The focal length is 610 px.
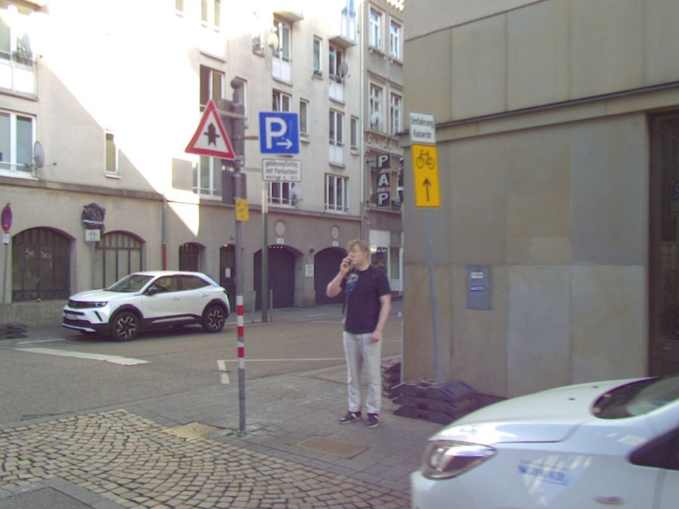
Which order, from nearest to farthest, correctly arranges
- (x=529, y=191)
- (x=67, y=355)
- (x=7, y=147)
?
(x=529, y=191) → (x=67, y=355) → (x=7, y=147)

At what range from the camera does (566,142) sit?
5.68 metres

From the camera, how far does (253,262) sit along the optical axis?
2114 cm

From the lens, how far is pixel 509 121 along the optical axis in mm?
5995

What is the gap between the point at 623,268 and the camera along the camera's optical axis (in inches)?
211

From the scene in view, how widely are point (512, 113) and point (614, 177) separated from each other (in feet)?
3.68

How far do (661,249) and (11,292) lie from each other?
14.1 metres

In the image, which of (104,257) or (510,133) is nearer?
(510,133)

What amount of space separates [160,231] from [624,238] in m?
14.8

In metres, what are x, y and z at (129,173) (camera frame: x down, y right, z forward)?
(-2.25, -6.01, 17.09)

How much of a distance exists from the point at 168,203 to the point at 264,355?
848 centimetres

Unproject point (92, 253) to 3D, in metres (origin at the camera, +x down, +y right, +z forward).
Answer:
(-0.02, -6.62, 15.91)

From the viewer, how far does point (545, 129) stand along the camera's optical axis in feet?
19.0

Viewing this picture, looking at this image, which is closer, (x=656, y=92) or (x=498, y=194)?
(x=656, y=92)

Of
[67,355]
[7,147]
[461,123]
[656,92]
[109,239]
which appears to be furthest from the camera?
[109,239]

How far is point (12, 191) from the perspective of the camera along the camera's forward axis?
47.1ft

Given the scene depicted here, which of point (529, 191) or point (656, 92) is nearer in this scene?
point (656, 92)

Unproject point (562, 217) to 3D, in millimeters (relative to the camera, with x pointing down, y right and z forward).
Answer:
(-324, 2027, 5655)

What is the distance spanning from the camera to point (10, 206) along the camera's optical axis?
1333 cm

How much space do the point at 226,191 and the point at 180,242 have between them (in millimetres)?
2405

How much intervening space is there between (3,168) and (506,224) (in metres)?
13.1

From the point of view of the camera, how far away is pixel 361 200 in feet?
86.6

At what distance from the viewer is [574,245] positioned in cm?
558
